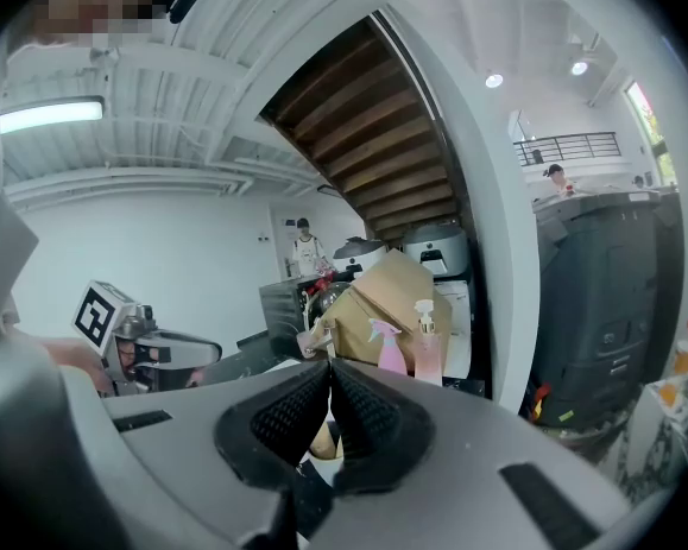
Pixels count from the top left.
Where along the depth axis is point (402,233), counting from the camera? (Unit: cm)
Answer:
260.0 cm or so.
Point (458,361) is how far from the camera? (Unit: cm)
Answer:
It's roughly 67.9 cm from the lens.
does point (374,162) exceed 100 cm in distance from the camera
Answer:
yes
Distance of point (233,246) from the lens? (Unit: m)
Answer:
Close to 2.293 m.
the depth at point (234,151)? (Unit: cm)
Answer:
The depth is 174.9 cm.
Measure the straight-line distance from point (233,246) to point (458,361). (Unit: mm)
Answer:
They're about 2758 mm apart.
